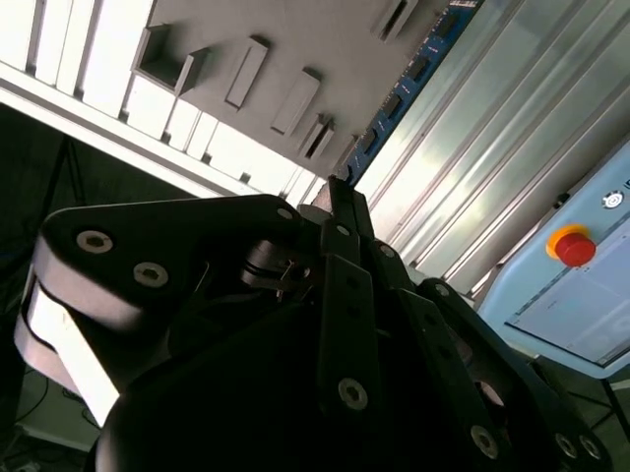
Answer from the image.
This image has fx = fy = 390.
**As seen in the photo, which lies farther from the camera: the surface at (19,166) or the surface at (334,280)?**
The surface at (19,166)

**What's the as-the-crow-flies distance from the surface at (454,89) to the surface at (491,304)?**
~21 cm

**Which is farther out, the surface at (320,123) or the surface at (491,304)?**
The surface at (491,304)

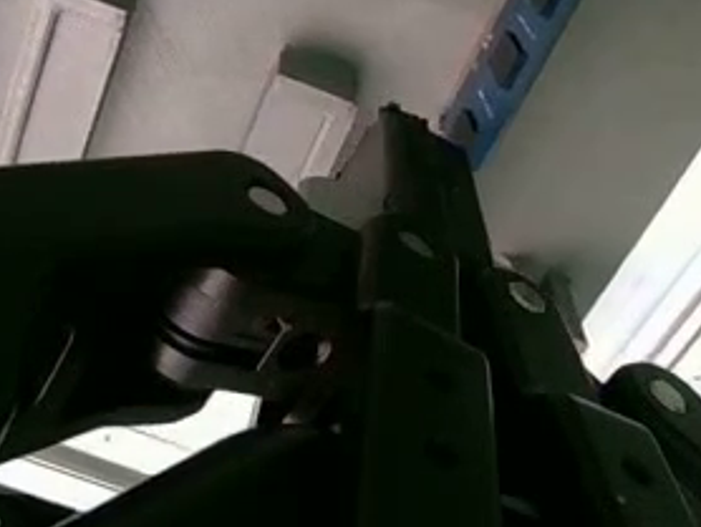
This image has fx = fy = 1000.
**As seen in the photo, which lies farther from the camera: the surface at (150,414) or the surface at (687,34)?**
The surface at (687,34)

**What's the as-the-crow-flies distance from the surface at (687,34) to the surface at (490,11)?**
~4 cm

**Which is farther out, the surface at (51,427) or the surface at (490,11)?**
The surface at (490,11)

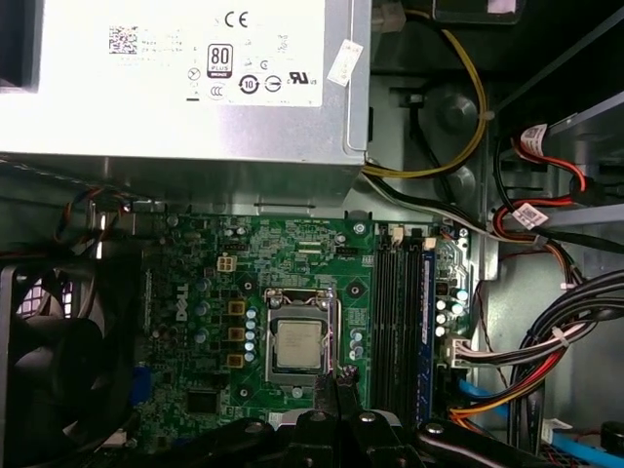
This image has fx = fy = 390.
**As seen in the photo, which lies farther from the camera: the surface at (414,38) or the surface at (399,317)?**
The surface at (399,317)

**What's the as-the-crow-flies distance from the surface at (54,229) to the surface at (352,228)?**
~18 cm

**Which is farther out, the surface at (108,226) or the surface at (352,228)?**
The surface at (352,228)

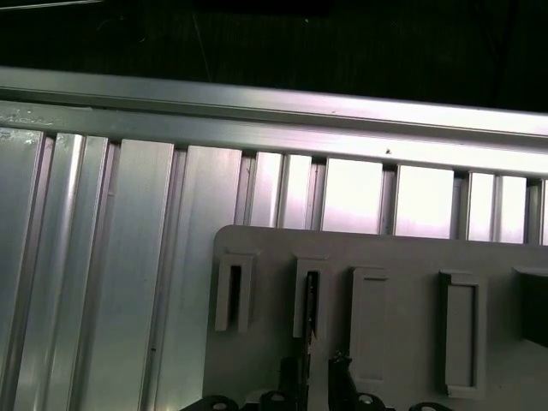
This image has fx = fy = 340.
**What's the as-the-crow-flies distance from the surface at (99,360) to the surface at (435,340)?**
~18 cm

